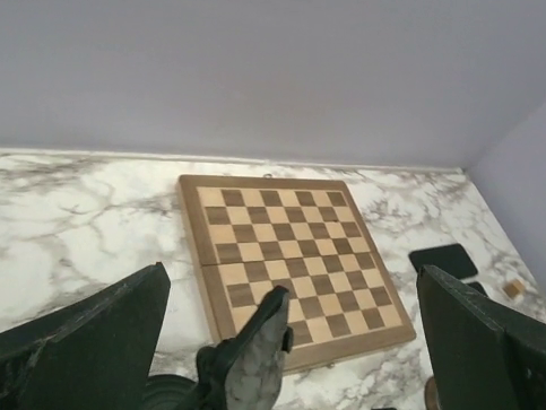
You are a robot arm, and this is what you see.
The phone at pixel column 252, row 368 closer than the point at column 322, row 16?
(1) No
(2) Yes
(2)
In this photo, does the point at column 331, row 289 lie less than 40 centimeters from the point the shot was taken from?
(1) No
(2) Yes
(1)
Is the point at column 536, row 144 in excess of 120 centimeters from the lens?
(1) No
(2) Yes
(1)
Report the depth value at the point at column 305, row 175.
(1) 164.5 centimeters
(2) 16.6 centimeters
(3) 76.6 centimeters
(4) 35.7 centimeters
(3)
